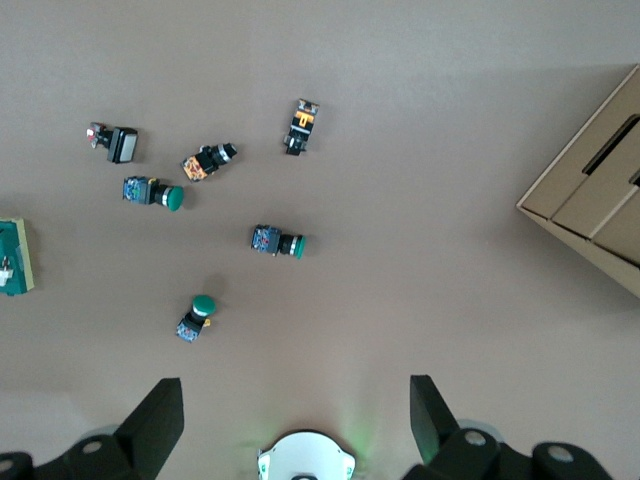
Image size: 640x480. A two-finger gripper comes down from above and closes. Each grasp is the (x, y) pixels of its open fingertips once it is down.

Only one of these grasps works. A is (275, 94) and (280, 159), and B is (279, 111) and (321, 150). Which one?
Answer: B

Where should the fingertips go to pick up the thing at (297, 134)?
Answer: [[285, 123], [318, 134]]

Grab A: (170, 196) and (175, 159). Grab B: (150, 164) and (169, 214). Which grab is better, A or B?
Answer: B

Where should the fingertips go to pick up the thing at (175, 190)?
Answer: [[154, 207], [158, 171]]

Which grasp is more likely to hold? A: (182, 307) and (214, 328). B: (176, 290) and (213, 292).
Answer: A

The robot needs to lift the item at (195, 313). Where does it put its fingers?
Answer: [[183, 307], [215, 325]]

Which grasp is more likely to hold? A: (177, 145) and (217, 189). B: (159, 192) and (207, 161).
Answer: A

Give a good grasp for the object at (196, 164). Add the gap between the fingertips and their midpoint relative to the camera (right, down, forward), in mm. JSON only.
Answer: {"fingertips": [[199, 141], [223, 175]], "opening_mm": 57, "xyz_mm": [-162, -121, 563]}

